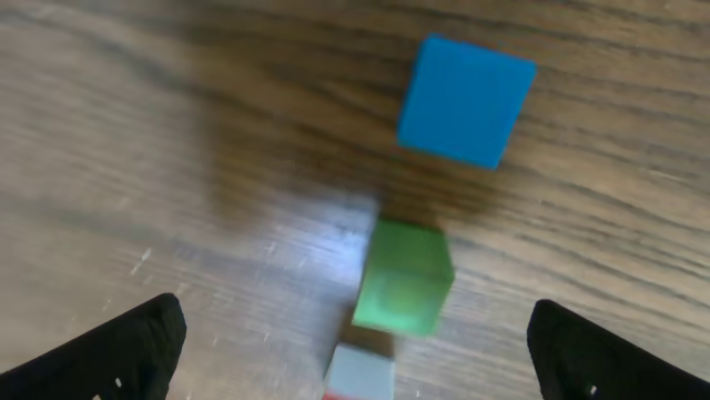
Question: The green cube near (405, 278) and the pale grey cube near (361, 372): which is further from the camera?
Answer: the pale grey cube

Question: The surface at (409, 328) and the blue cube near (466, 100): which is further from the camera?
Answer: the surface at (409, 328)

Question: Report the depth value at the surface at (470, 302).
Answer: about 14 cm

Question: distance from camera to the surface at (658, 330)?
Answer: about 13 cm

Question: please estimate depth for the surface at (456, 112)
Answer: about 9 cm

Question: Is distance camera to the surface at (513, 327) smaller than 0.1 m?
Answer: nope

